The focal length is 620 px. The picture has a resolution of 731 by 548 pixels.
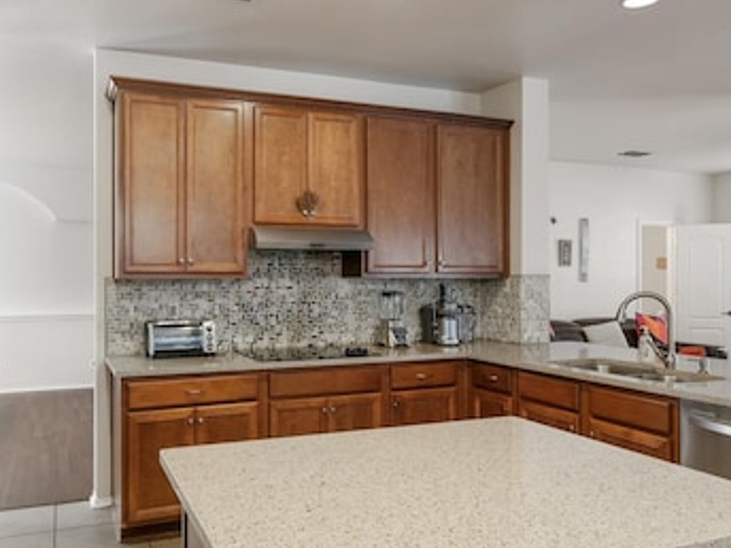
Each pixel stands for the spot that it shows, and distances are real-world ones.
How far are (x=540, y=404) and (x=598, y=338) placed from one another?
3.83 meters

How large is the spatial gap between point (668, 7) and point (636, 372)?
1.79m

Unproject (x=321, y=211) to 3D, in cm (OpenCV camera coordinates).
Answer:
(-28, -37, 372)

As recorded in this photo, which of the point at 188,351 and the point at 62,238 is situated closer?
the point at 188,351

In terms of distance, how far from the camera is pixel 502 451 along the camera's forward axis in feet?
5.35

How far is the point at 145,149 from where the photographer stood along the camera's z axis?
10.5 ft

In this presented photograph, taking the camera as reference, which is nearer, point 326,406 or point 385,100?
point 326,406

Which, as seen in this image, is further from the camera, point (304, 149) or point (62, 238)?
point (62, 238)

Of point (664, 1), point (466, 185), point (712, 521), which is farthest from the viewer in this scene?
point (466, 185)

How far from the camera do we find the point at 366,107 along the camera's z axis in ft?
12.7

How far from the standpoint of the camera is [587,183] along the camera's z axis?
7.39 metres

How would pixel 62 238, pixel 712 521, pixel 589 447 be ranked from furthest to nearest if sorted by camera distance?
pixel 62 238 > pixel 589 447 > pixel 712 521

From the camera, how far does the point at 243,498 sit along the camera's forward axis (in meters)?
1.20

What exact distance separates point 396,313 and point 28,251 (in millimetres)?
4965

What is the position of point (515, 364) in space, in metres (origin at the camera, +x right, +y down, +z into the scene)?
(0.77, 0.49, 3.50)

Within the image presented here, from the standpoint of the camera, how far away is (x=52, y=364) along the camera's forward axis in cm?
688

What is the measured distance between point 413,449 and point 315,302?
2451mm

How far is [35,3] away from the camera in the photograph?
107 inches

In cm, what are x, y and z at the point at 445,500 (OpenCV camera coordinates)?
(15, 44, 125)

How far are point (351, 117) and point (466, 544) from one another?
3121 millimetres

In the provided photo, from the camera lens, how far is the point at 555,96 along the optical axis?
15.6 feet

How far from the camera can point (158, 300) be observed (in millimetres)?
3506

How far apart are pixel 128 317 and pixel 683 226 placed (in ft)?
21.6
